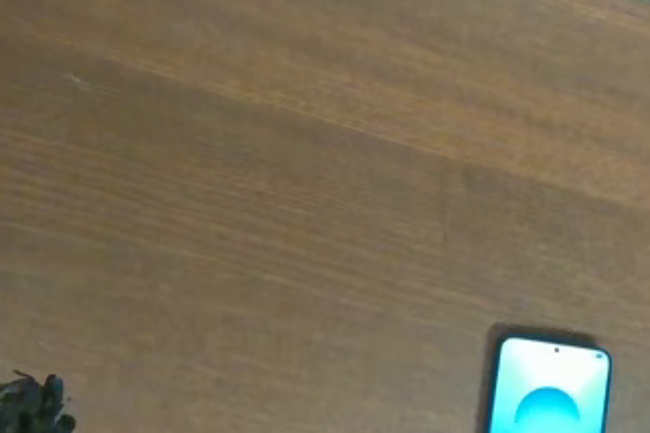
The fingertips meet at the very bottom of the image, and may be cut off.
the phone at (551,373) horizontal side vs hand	right
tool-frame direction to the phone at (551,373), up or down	down
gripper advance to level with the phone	248 mm
